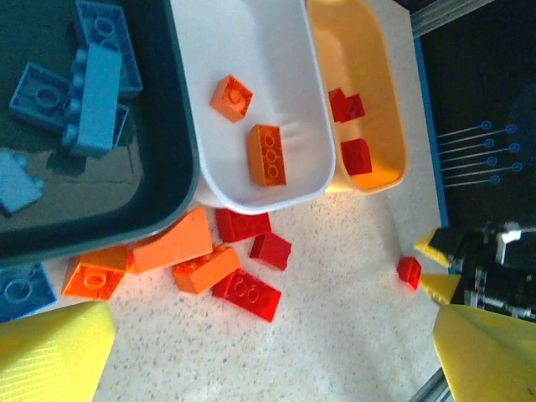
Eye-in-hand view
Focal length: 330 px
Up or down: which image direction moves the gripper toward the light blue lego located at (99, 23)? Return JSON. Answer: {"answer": "up"}
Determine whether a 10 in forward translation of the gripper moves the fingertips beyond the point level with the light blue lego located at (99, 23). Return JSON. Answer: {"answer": true}
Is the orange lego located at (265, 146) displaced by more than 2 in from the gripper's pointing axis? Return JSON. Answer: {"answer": false}
